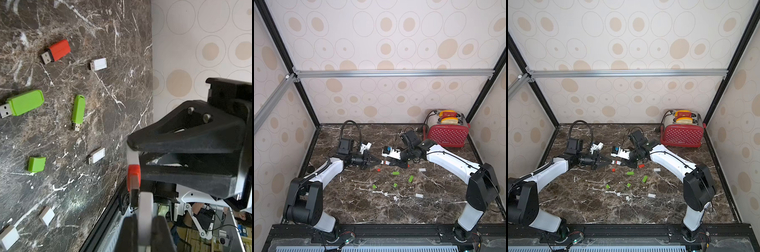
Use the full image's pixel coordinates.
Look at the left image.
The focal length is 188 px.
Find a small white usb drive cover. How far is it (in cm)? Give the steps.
Pixel: (146, 208)
Edge pixels: (145, 192), (145, 246)
Size in the image = 246 - 192 = 54 px
Actual size ≈ 2.5 cm
Depth = focal length * actual size / size in the image = 188 * 2.5 / 54 = 8.7 cm
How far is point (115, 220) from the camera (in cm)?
48.8
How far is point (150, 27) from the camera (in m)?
0.639
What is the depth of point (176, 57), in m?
0.728
